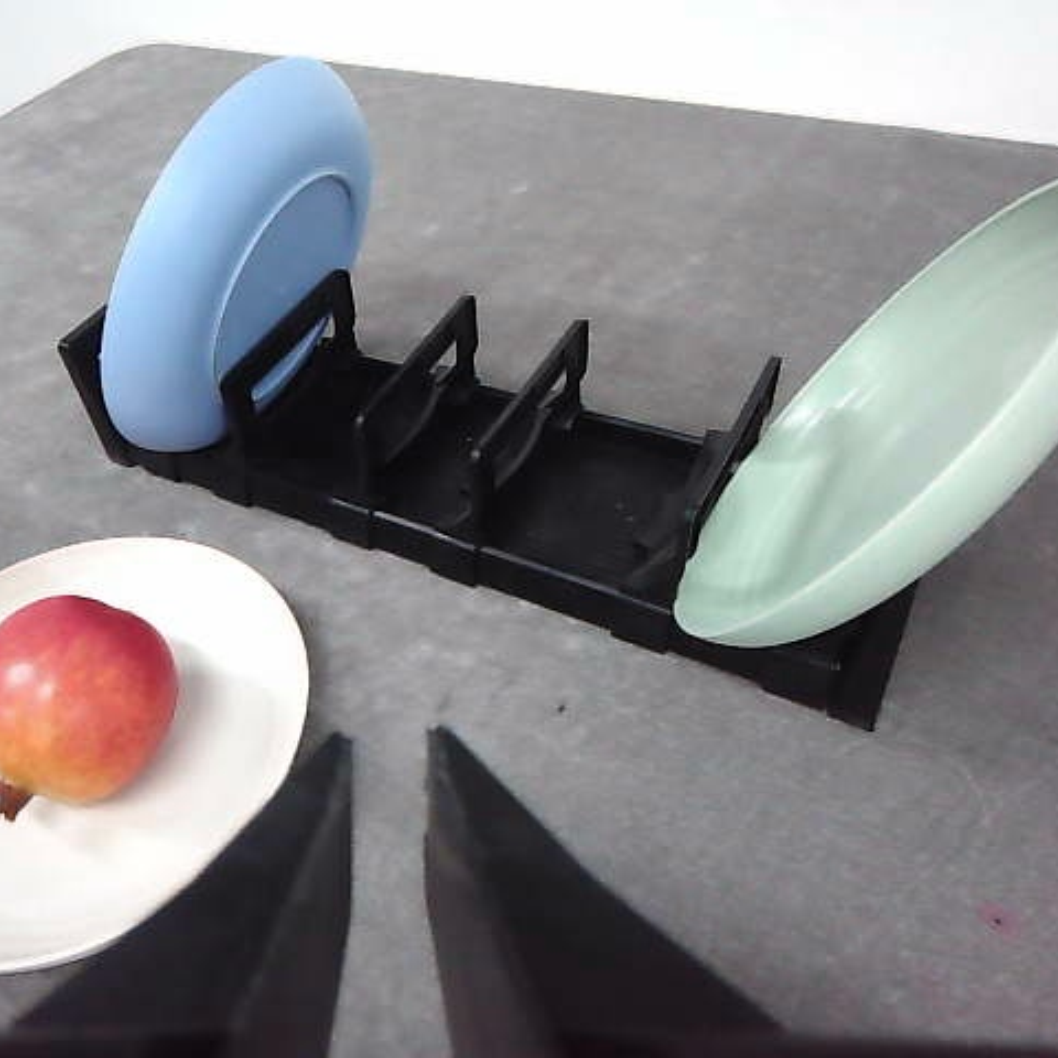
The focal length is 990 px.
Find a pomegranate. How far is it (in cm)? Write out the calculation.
Location: (65, 697)
Opposite edges: (46, 598), (89, 803)
Size in pixels = √((89 - 46)² + (803 - 598)²) = 209 px
Real size ≈ 8.0 cm
Depth = focal length × real size / size in pixels = 990 × 8.0 / 209 = 37.9 cm
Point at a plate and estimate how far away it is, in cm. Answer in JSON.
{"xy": [217, 640], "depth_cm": 44.5}
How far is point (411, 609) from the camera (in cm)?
45.5
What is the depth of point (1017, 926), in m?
0.322
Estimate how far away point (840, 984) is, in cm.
31.9
